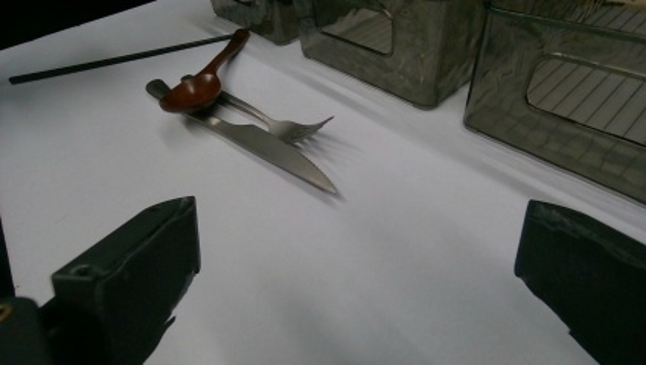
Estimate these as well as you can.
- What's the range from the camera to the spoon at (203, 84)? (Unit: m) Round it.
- roughly 0.26 m
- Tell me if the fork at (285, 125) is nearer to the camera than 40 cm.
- yes
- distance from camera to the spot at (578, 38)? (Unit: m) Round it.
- roughly 0.15 m
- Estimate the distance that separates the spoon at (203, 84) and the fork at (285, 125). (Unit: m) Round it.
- roughly 0.08 m
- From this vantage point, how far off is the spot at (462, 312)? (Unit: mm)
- roughly 141 mm
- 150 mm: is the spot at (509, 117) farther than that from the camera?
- yes
